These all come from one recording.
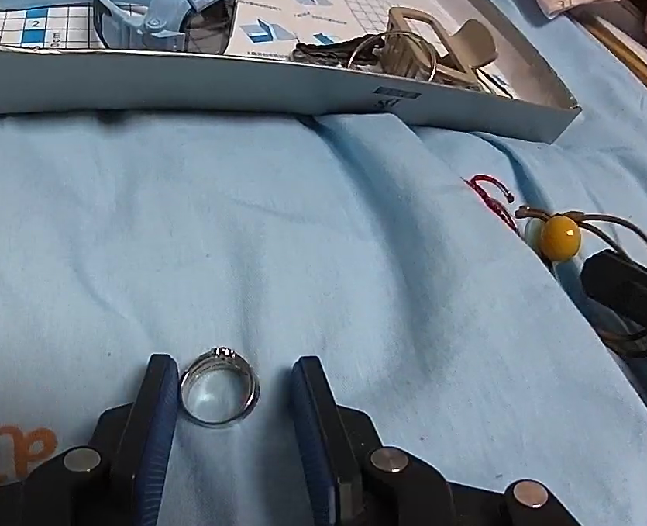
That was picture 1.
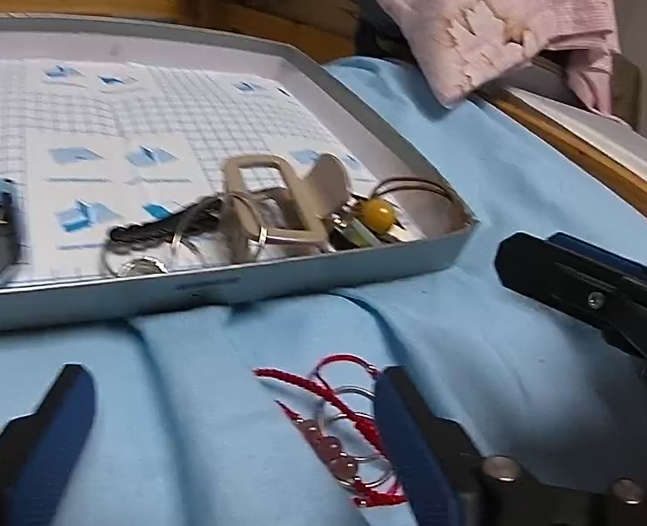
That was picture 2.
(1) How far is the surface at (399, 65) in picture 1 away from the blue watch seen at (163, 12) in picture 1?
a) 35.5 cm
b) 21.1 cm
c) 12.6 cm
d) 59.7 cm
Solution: c)
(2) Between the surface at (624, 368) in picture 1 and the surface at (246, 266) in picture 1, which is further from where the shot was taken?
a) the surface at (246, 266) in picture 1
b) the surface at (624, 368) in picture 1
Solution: b)
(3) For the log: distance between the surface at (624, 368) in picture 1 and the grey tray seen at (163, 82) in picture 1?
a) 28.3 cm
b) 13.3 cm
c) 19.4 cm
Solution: c)
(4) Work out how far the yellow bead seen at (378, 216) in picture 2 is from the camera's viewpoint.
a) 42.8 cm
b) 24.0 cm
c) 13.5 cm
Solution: b)
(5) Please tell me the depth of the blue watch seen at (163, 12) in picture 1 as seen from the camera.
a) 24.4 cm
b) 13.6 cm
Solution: b)
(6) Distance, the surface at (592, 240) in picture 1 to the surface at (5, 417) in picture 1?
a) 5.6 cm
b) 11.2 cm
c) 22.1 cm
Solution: c)
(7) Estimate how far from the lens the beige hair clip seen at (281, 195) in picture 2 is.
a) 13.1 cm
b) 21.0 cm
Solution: b)
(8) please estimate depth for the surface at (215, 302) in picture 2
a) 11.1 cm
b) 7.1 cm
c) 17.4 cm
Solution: c)
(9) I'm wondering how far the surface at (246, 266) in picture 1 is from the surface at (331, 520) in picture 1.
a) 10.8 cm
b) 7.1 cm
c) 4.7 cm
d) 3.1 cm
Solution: b)
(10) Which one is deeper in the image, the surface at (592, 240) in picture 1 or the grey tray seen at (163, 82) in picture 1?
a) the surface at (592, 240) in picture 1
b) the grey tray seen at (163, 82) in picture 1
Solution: a)
